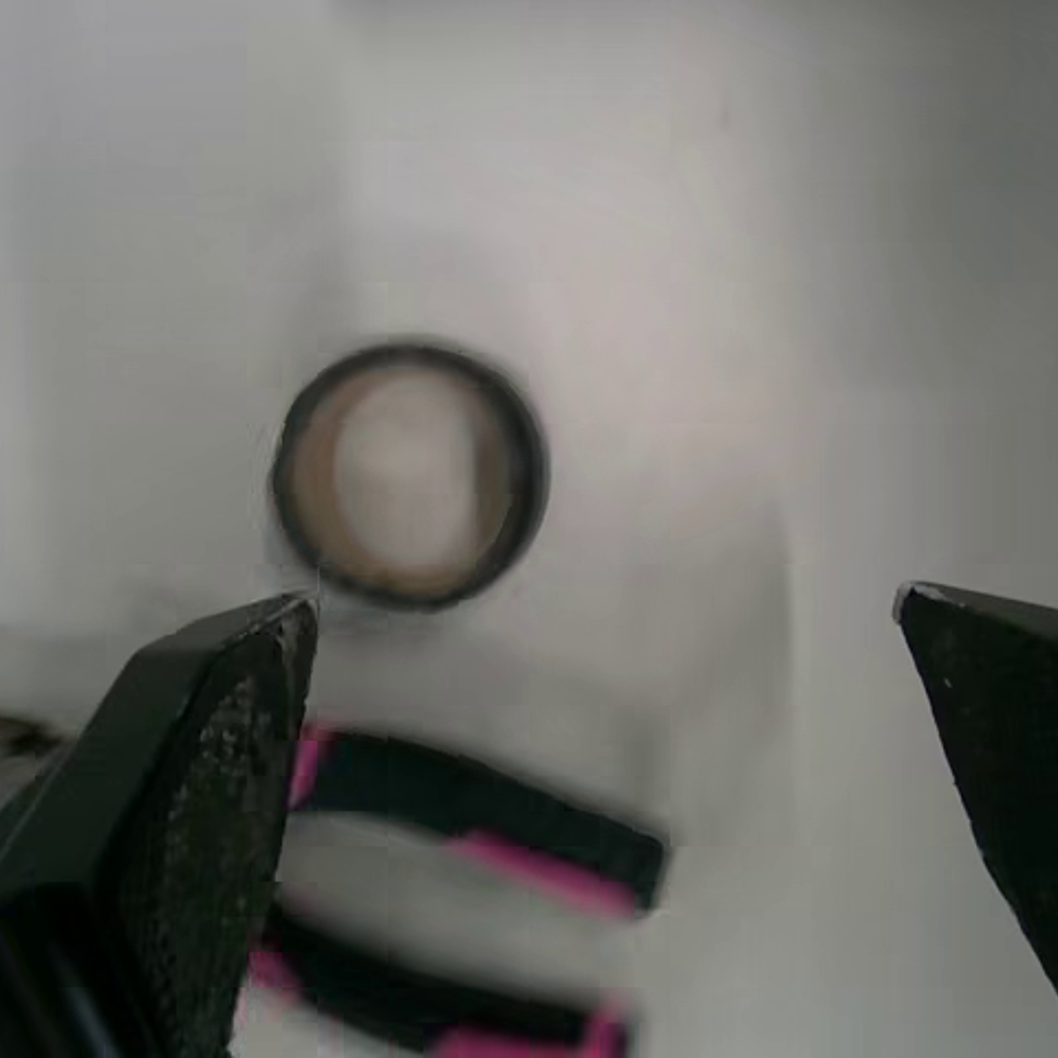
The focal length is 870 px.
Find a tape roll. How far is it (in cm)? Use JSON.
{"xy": [508, 441], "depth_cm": 12.5}
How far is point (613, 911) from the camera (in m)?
0.127
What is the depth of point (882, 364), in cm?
11.6
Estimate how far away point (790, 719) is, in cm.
12.2
